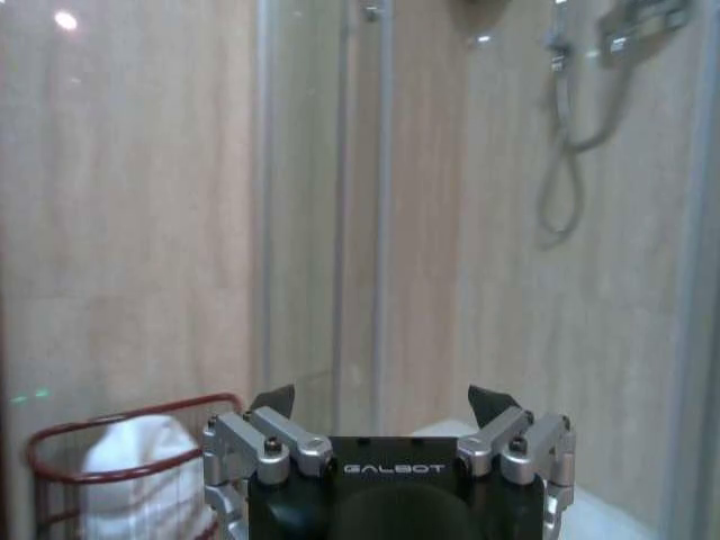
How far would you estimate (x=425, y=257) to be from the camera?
135.2 centimetres

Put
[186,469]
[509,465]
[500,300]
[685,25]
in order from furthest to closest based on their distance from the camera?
[500,300], [685,25], [186,469], [509,465]

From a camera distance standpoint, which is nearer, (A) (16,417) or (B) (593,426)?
(A) (16,417)

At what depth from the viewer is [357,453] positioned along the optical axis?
0.488 feet

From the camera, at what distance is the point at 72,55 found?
2.390 feet

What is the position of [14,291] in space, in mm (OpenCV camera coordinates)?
(-680, 21, 702)

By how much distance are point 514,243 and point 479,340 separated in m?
0.292

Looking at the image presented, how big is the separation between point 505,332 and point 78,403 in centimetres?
119.8

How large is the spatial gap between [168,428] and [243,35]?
728mm

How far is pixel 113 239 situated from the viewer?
789 mm

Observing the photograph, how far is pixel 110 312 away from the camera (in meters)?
0.795

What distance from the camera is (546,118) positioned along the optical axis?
1154mm

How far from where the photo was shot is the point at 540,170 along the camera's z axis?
1168mm

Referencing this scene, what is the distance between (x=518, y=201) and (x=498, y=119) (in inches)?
9.17

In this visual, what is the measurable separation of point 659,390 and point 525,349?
356 mm

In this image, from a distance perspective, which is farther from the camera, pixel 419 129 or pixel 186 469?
pixel 419 129

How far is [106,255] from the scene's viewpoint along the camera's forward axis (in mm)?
783

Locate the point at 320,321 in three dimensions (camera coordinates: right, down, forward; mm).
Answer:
(-136, 96, 1080)

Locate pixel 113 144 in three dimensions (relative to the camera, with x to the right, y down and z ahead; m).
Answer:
(-0.543, -0.213, 0.778)

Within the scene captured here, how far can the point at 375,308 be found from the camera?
664 mm

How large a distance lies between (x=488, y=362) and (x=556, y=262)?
1.159 ft

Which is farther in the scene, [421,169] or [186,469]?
[421,169]

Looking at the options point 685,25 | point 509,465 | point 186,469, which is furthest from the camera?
point 685,25
